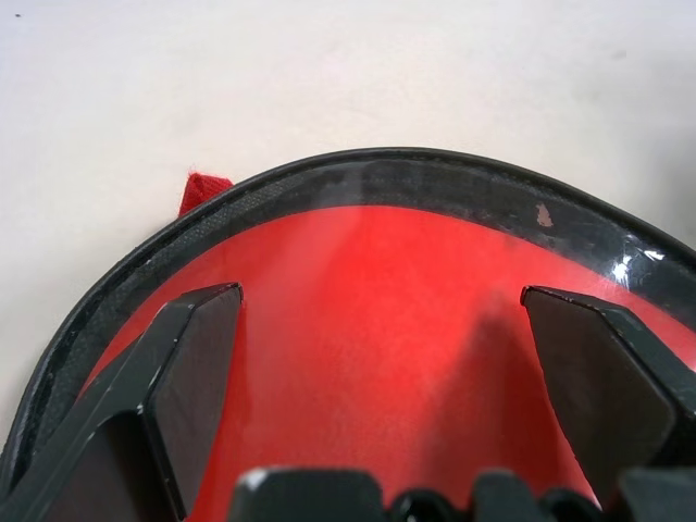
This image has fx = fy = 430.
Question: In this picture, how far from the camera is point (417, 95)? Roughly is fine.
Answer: 8 in.

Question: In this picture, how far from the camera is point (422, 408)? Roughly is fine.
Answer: 4 in.

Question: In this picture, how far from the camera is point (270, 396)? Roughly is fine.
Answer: 4 in.

